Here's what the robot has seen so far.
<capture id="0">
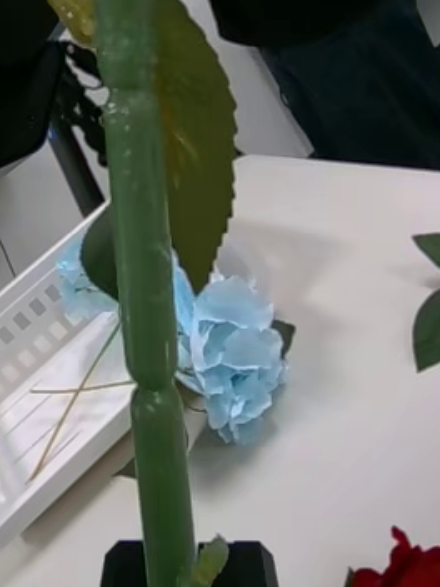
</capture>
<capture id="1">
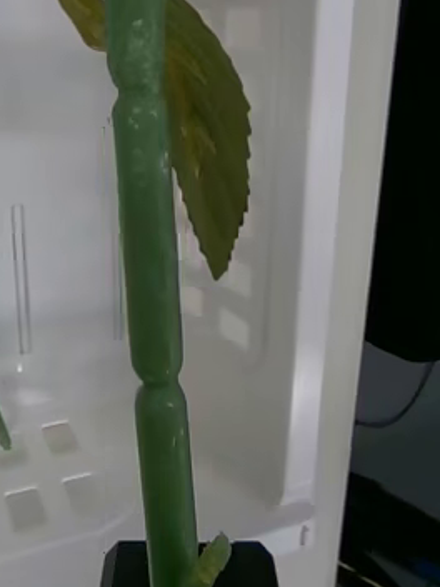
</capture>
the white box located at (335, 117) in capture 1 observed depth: 23 cm
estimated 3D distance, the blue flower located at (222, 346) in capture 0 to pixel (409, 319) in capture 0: 15 cm
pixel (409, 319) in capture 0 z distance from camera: 54 cm
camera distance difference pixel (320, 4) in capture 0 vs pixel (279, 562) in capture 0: 57 cm
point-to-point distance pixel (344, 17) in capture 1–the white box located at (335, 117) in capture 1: 3 cm
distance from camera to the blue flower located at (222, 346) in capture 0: 52 cm
